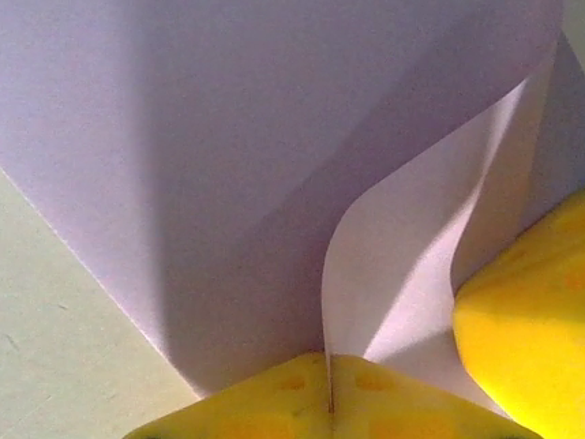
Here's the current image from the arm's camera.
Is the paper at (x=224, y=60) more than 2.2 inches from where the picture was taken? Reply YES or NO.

YES

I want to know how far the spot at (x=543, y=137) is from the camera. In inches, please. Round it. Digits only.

4

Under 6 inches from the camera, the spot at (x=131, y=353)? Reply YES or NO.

YES

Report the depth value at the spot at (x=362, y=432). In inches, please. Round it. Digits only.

3

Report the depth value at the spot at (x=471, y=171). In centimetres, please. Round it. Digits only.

10

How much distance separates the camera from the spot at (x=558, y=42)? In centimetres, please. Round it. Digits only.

10

